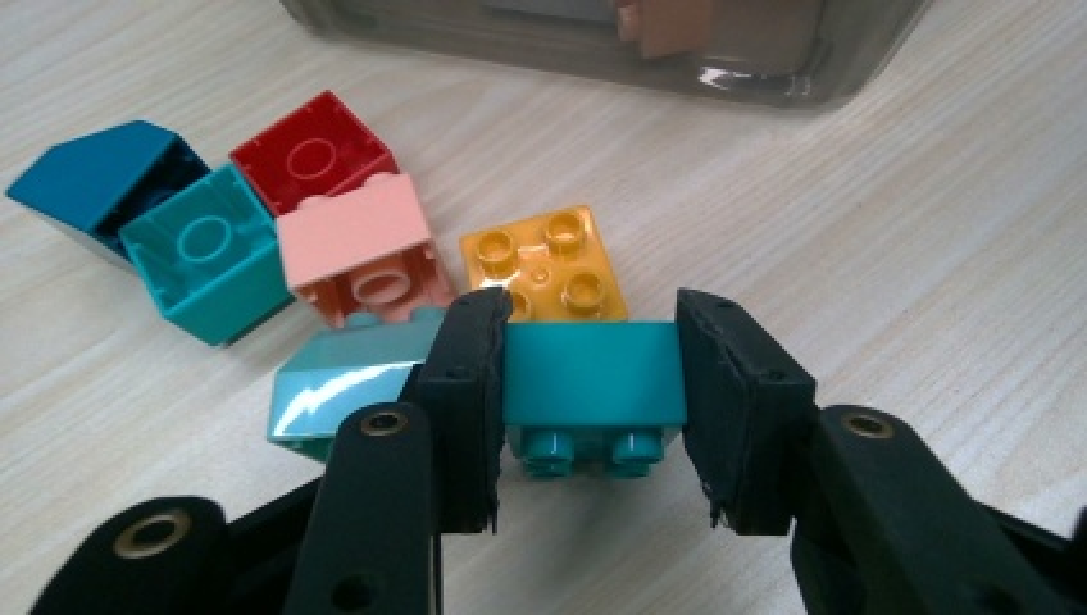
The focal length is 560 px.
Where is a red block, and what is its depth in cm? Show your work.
Pixel: (319, 152)
Edge pixels: (259, 196), (365, 128)
Span in the image = sqrt((365 - 259)**2 + (196 - 128)**2) = 126 px
True span ~ 3.2 cm
Depth = focal length * true span / span in the image = 560 * 3.2 / 126 = 14.2 cm
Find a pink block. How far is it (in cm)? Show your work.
Pixel: (365, 265)
Edge pixels: (287, 282), (433, 233)
Span in the image = sqrt((433 - 287)**2 + (282 - 233)**2) = 154 px
True span ~ 3.2 cm
Depth = focal length * true span / span in the image = 560 * 3.2 / 154 = 11.6 cm
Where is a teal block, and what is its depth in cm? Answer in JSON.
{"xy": [593, 403], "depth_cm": 8.9}
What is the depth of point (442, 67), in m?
0.183
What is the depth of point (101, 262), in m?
0.161
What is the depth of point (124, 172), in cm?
13.2
